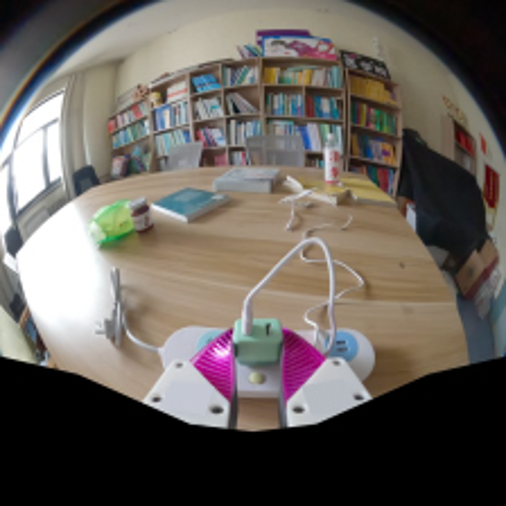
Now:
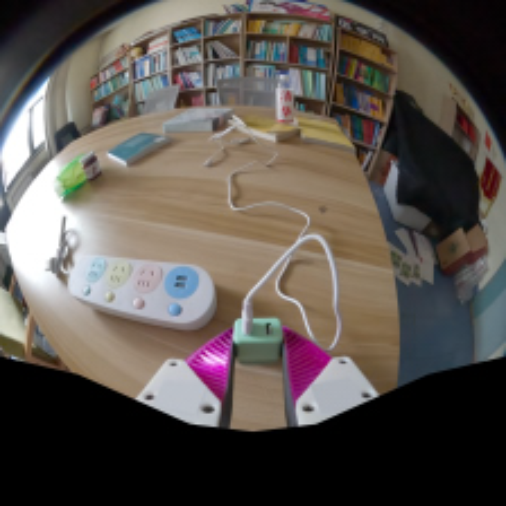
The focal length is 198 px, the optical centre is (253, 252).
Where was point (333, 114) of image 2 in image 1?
[351, 167]
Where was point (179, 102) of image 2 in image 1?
[202, 161]
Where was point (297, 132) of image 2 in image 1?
[347, 193]
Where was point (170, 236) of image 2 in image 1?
[288, 303]
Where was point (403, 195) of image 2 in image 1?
[423, 236]
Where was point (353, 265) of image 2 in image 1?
[433, 305]
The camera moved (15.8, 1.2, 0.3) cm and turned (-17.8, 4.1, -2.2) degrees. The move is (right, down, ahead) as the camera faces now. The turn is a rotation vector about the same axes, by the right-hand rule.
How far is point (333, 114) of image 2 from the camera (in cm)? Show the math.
Same point in image 1: (351, 167)
Lens distortion: too large to triangulate
Estimated depth ≈ 143.0 cm
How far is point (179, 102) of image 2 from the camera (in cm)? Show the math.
Same point in image 1: (202, 161)
Lens distortion: too large to triangulate
Estimated depth ≈ 159.8 cm
